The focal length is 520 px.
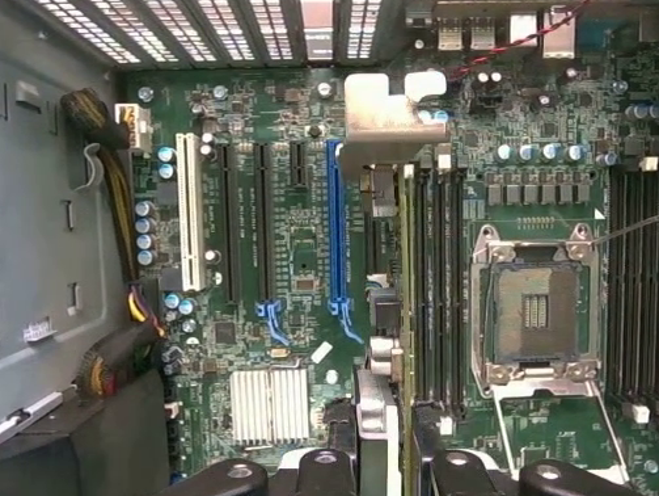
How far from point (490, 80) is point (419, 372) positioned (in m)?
0.17

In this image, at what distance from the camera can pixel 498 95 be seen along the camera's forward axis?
0.961 feet

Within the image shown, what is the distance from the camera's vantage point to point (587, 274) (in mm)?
297

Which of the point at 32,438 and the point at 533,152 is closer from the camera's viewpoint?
the point at 32,438

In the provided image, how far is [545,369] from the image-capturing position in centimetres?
29.5

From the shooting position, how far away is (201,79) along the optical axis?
11.60 inches

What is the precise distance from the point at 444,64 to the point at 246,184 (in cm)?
13.0

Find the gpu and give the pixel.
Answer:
(380, 324)

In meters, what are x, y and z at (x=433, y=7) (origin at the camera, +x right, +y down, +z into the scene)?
(0.053, -0.122, 0.263)

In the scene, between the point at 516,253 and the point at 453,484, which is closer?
the point at 453,484

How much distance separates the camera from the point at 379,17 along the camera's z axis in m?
0.23

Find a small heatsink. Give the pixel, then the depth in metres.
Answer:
(270, 403), 0.295 metres

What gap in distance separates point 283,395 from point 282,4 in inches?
7.89

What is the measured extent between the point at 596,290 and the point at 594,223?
40 millimetres

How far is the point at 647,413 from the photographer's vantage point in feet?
0.93

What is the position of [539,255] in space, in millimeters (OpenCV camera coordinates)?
(122, 4, 295)

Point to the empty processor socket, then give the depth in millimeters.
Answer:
(535, 312), 297 millimeters

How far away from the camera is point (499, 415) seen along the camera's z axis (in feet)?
0.89

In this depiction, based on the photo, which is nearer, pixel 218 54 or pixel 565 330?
pixel 218 54

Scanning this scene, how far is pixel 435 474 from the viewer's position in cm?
10.1
